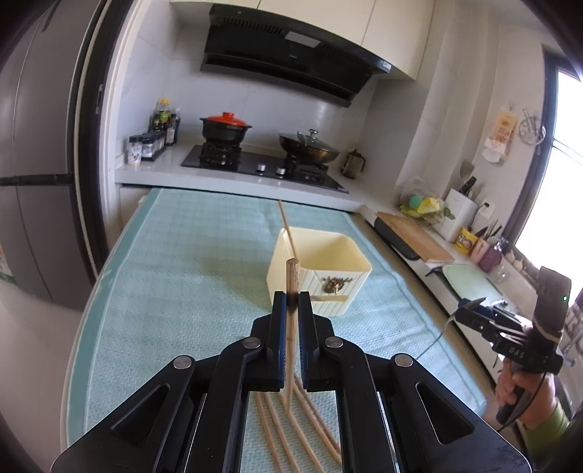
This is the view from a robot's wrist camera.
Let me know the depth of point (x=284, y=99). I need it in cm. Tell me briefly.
The z-distance from the camera to point (x=284, y=99) is 113.3 centimeters.
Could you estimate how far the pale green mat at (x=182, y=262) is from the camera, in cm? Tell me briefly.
The z-distance from the camera to the pale green mat at (x=182, y=262) is 44.8 centimeters.
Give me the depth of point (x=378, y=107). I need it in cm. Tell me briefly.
Relative to the camera, point (x=378, y=107) sits at a depth of 117.3 centimeters.
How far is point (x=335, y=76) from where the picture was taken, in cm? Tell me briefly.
From the viewpoint of this photo, point (x=335, y=76) is 97.2 centimeters away.
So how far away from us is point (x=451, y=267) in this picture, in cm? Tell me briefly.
The z-distance from the camera to point (x=451, y=267) is 63.6 centimeters.
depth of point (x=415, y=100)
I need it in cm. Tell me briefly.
Point (x=415, y=100) lies at roughly 88.5 centimeters from the camera.
